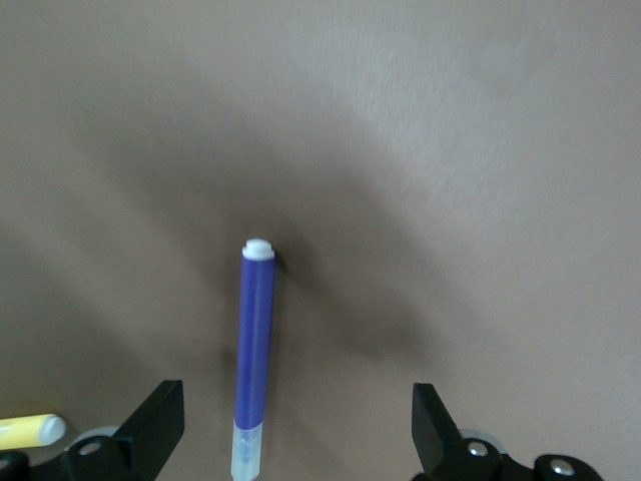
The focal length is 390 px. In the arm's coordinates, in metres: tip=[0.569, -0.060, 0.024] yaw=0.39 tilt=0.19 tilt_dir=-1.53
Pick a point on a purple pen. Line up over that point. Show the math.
Purple pen: pixel (254, 351)
Going straight down, the gripper lands at: (307, 350)
Error right in the picture ≈ -0.025 m
Error up in the picture ≈ 0.005 m
Picture right, in the arm's axes = (cos(yaw), sin(yaw)) = (cos(0.39), sin(0.39)) = (0.925, 0.380)
Picture up, in the arm's axes = (-sin(yaw), cos(yaw)) = (-0.380, 0.925)
Move = error right · picture right + error up · picture up = -0.025 · (0.925, 0.380) + 0.005 · (-0.380, 0.925) = (-0.025, -0.005) m
Target = tip + move = (0.569, -0.060) + (-0.025, -0.005) = (0.544, -0.065) m
Distance to move = √((-0.025)² + (-0.005)²) = 0.025 m
Already lined up (within 0.02 m)? 0.025 ≥ 0.02, so no
